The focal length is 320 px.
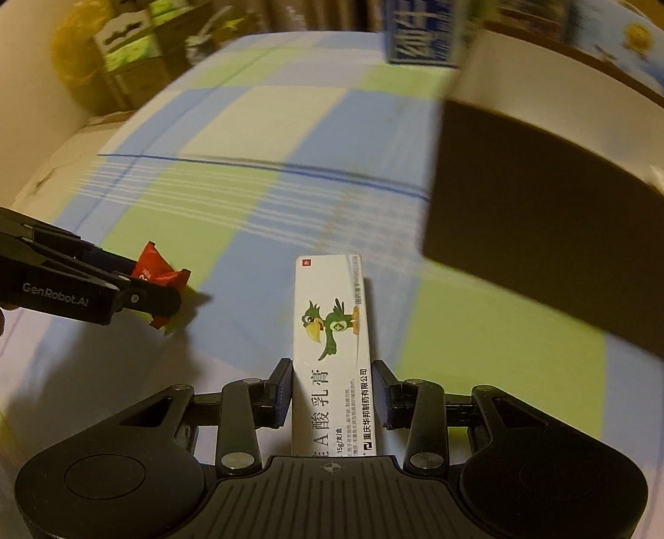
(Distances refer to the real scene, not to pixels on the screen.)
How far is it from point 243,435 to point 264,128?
336mm

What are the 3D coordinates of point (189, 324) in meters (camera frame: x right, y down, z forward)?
(-0.098, 0.037, 0.205)

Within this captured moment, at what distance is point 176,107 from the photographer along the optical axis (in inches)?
16.16

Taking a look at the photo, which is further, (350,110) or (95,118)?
(95,118)

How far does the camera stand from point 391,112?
32.7 centimetres

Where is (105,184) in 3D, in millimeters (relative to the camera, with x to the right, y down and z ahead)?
(-285, -113, 326)

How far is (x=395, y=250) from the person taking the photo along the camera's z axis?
0.735 ft

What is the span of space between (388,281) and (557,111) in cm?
29.3

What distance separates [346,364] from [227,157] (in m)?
0.264

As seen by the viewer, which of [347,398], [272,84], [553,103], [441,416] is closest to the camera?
[441,416]

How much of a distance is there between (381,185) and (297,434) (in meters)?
0.206

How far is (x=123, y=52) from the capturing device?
31.47 inches

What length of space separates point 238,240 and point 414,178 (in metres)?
0.155

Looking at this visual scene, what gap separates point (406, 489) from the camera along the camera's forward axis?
0.048 meters

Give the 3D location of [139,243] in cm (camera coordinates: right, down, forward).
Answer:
(-17.5, -2.6, 25.7)

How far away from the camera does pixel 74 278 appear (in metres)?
0.104

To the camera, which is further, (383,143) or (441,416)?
(383,143)

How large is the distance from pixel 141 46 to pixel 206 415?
126.6 centimetres

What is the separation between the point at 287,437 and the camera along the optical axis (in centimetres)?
14.8

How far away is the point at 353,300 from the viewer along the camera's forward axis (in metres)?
0.147

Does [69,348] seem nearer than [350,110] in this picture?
Yes

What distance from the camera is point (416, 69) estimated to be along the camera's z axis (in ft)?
1.306

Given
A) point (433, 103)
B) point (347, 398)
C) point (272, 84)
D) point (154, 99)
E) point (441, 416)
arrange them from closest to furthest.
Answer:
1. point (441, 416)
2. point (347, 398)
3. point (433, 103)
4. point (272, 84)
5. point (154, 99)
